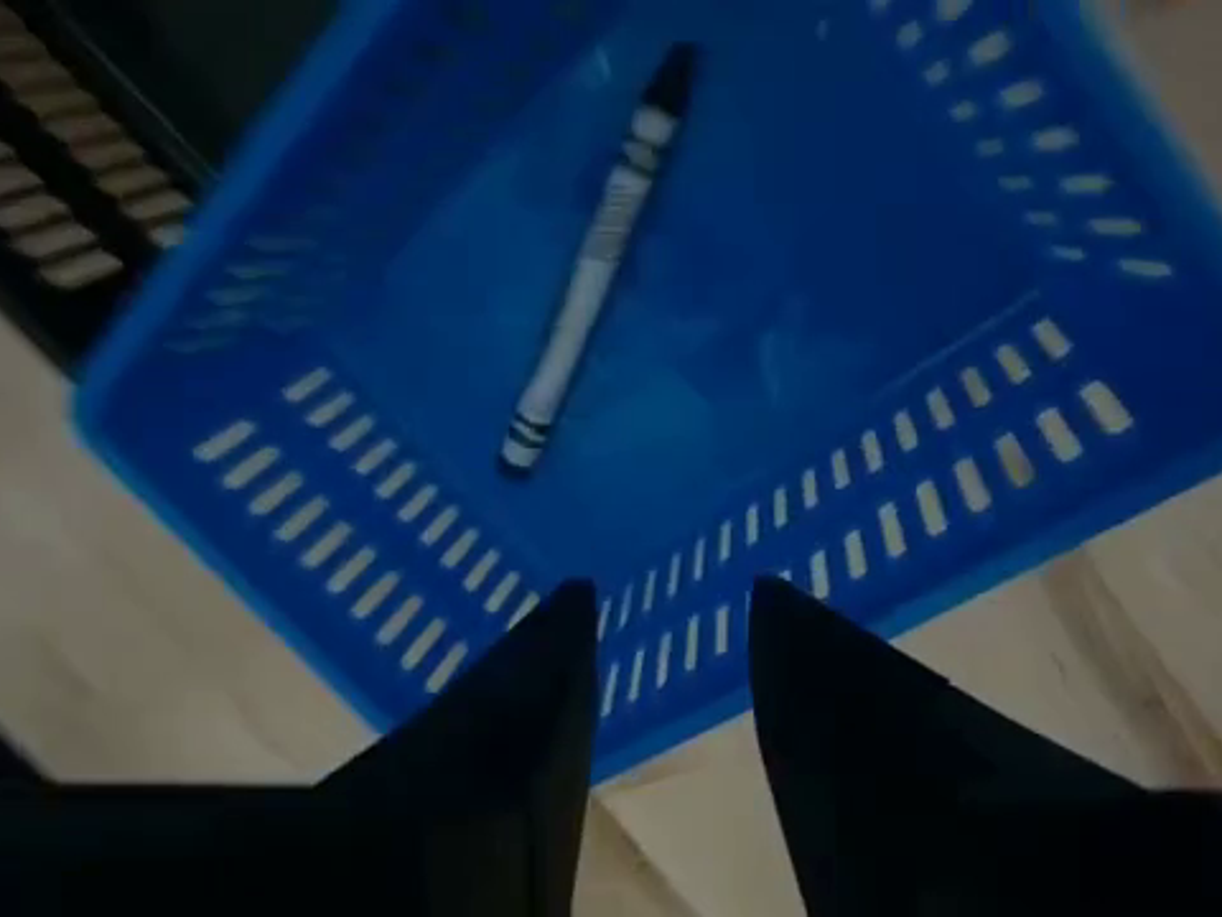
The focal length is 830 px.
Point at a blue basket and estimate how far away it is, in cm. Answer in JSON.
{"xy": [846, 304], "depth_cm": 15.6}
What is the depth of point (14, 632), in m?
0.280
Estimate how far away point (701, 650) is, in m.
0.159
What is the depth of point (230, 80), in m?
0.172
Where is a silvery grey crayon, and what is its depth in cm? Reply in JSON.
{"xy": [591, 255], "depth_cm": 16.0}
